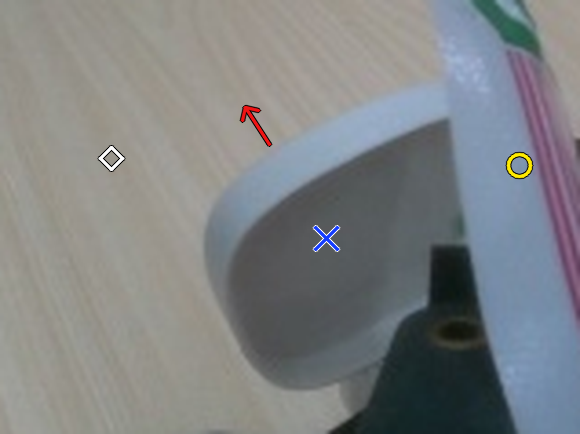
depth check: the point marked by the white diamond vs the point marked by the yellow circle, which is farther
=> The point marked by the white diamond.
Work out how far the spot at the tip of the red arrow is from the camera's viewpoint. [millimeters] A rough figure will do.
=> 409 millimeters.
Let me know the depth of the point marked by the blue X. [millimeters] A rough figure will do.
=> 167 millimeters.
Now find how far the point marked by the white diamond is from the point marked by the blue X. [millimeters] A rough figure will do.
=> 252 millimeters.
